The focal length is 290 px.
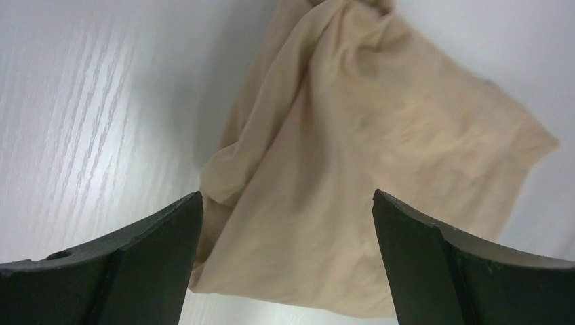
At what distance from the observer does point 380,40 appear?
203 millimetres

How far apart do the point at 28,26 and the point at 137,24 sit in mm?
48

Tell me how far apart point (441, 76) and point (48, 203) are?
0.936ft

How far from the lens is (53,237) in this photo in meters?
0.18

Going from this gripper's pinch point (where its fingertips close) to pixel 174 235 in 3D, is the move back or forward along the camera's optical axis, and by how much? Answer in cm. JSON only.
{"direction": "back", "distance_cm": 3.9}

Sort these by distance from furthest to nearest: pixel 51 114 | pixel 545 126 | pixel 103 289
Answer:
pixel 545 126 > pixel 51 114 > pixel 103 289

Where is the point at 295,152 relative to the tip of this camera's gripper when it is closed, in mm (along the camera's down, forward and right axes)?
(-26, 43, 4)

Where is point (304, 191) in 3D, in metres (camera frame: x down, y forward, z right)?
(0.019, 0.197, 0.008)

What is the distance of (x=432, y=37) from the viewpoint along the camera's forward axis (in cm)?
22.3

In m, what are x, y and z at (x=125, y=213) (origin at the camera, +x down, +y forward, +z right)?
(0.032, 0.188, -0.107)

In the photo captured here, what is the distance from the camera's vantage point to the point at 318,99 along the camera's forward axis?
18.8 centimetres

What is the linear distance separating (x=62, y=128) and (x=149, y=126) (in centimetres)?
4.4

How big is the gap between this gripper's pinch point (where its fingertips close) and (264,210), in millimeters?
47

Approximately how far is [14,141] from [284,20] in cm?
16.4

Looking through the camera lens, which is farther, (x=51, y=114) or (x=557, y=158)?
(x=557, y=158)

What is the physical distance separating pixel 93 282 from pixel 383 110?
19.9 centimetres

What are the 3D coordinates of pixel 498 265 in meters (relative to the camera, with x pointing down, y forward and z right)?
(0.021, 0.060, 0.043)

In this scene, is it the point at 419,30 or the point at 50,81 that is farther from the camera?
the point at 419,30

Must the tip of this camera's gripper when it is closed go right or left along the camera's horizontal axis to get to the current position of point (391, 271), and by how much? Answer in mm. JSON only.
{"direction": "right", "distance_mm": 44}

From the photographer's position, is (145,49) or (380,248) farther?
(145,49)

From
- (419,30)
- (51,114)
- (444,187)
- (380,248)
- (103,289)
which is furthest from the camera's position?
(444,187)

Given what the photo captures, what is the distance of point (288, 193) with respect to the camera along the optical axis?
0.638ft

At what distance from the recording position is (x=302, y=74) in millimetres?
185

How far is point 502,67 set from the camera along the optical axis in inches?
10.21

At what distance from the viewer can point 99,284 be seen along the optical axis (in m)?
0.07

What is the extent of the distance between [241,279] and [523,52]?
30.8cm

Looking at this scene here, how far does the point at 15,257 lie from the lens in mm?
175
